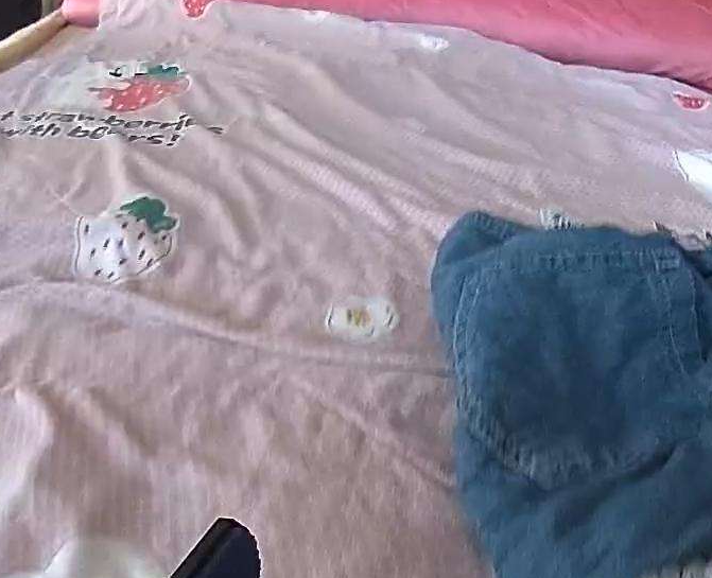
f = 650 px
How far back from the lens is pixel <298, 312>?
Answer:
Looks like 32.7 centimetres.
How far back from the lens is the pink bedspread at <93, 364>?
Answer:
Looks like 28.2 centimetres.
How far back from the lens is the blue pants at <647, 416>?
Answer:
Looks like 22.6 centimetres.
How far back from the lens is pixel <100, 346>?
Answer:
Looks like 29.3 centimetres.
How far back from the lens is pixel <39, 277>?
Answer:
Looks like 33.2 centimetres.
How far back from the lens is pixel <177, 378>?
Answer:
Looks like 27.9 centimetres.
